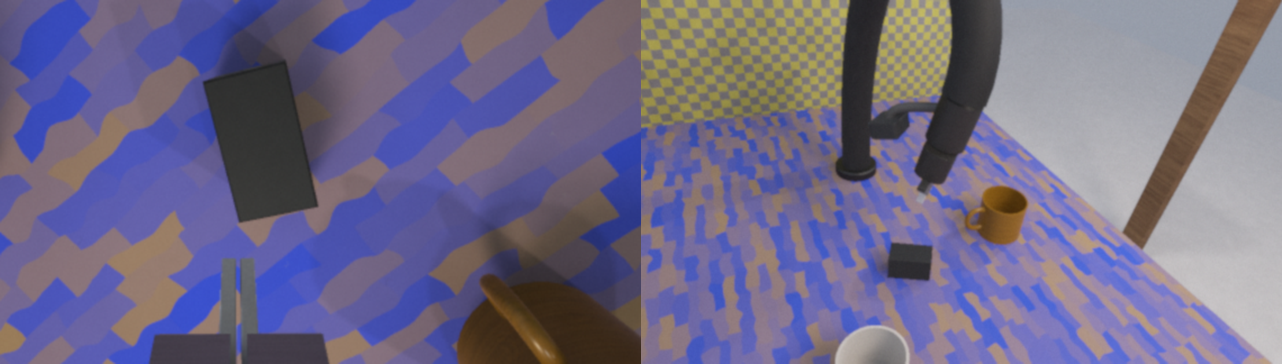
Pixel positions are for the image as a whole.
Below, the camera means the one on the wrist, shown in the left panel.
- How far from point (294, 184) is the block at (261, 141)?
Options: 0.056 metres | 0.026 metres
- 0.026 metres
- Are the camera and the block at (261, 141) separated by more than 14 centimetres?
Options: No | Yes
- Yes
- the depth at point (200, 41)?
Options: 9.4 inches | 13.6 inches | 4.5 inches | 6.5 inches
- 9.4 inches
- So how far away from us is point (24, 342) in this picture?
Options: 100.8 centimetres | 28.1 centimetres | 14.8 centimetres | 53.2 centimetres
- 28.1 centimetres
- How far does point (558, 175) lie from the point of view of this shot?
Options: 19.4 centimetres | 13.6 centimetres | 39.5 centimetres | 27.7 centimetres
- 27.7 centimetres
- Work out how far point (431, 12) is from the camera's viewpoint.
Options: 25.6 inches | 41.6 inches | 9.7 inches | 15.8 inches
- 9.7 inches
